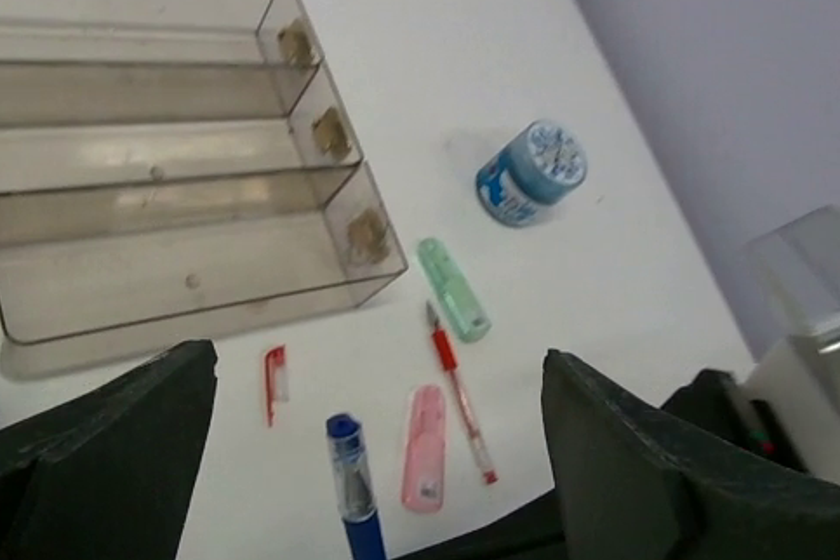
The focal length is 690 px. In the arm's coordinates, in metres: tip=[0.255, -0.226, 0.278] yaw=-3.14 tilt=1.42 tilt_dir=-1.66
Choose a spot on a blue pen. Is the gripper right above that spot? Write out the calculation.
Blue pen: at (345, 432)
Spot straight below the gripper: (126, 533)
Gap right in the image: about 0.008 m
Gap up in the image: about -0.007 m, ignoring height (the point only appears above the landing spot because of the viewpoint)
Image right, in the arm's axes = (cos(yaw), sin(yaw)) = (cos(-3.14), sin(-3.14)) = (-1.000, -0.002)
Image up, in the arm's axes = (-sin(yaw), cos(yaw)) = (0.002, -1.000)
Move = gap right * image right + gap up * image up = 0.008 * (-1.000, -0.002) + (-0.007) * (0.002, -1.000) = (-0.008, 0.007) m
Goal = tip + move = (0.255, -0.226) + (-0.008, 0.007) = (0.247, -0.219) m
Length of the move = sqrt((-0.008)^2 + 0.007^2) = 0.011 m
Lined up (within 0.02 m)? 0.011 < 0.02, so yes
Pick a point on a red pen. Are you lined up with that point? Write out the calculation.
Red pen: at (442, 341)
Spot straight below the gripper: (126, 533)
Gap right in the image: about 0.189 m
Gap up in the image: about 0.150 m
Image right, in the arm's axes = (cos(yaw), sin(yaw)) = (cos(-3.14), sin(-3.14)) = (-1.000, -0.002)
Image up, in the arm's axes = (-sin(yaw), cos(yaw)) = (0.002, -1.000)
Move = gap right * image right + gap up * image up = 0.189 * (-1.000, -0.002) + 0.150 * (0.002, -1.000) = (-0.189, -0.150) m
Goal = tip + move = (0.255, -0.226) + (-0.189, -0.150) = (0.066, -0.376) m
Length of the move = sqrt((-0.189)^2 + (-0.150)^2) = 0.241 m
Lined up (within 0.02 m)? 0.241 >= 0.02, so no
